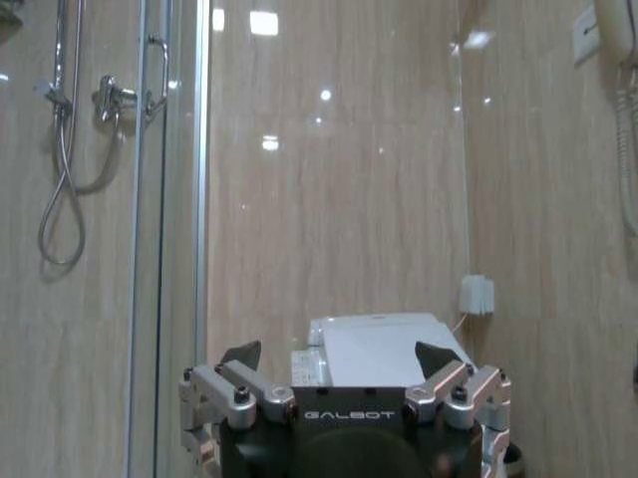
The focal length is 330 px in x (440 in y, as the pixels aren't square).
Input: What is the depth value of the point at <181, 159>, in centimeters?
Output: 123 cm
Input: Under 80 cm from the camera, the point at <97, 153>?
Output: no
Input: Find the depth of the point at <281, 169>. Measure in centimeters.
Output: 130 cm
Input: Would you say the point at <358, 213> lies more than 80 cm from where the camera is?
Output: yes
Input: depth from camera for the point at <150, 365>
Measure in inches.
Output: 31 in
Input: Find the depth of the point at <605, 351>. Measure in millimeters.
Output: 813 mm
